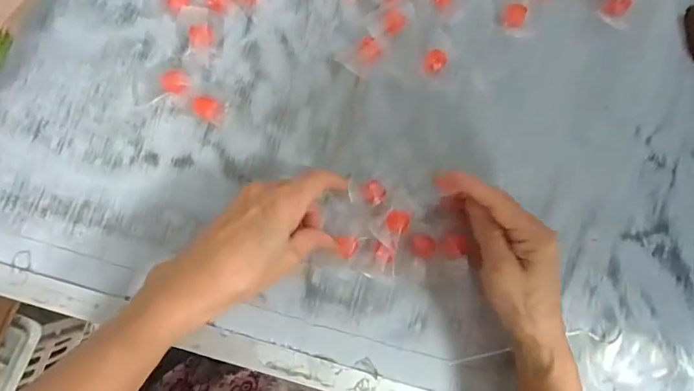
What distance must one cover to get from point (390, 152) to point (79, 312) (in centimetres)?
29.8

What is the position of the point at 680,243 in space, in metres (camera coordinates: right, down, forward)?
(0.305, 0.044, 0.372)

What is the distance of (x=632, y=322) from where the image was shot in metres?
0.36

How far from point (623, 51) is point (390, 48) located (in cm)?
22.8

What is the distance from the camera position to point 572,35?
39.6cm

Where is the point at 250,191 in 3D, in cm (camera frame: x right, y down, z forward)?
(-6.8, -0.3, 28.7)

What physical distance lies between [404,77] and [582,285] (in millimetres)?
250

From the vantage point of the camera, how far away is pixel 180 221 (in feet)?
1.18

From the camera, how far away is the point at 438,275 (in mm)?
361

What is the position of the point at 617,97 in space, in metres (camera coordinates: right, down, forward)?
(0.261, -0.094, 0.392)

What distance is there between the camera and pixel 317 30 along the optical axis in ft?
1.28

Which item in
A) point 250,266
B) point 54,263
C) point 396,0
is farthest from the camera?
point 396,0

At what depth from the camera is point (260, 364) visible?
345 mm

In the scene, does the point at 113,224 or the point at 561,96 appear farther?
the point at 561,96

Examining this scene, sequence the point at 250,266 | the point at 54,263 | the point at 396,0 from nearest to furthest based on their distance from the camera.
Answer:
the point at 250,266
the point at 54,263
the point at 396,0

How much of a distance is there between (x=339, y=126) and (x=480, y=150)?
135 mm

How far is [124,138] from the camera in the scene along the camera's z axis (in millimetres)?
366

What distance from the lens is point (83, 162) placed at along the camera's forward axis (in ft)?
1.19

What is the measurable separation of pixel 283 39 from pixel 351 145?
4.78 inches

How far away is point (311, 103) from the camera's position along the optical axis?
380mm

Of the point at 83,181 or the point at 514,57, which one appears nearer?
the point at 83,181

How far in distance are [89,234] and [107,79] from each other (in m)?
0.14
